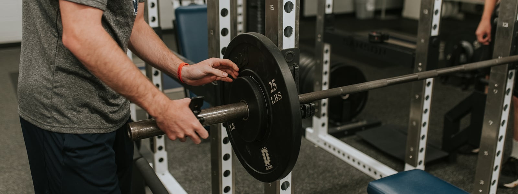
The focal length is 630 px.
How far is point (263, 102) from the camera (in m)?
1.68
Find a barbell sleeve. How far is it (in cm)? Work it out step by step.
Pixel: (205, 114)
Opposite edges: (128, 133), (247, 108)
Apparent span = sqrt((247 - 128)**2 + (133 - 108)**2) = 122 px
Physical span ~ 32.0 cm
Distance from the camera = focal length * physical span / apparent span = 630 * 32.0 / 122 = 165.2 cm
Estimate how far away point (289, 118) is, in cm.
157.3
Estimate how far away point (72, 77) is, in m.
1.67
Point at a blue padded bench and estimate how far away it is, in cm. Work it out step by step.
Pixel: (189, 37)
Opposite edges: (178, 86), (197, 5)
Apparent span = sqrt((197 - 178)**2 + (86 - 5)**2) = 83 px
Physical span ~ 47.3 cm
Distance from the camera = focal length * physical span / apparent span = 630 * 47.3 / 83 = 359.0 cm
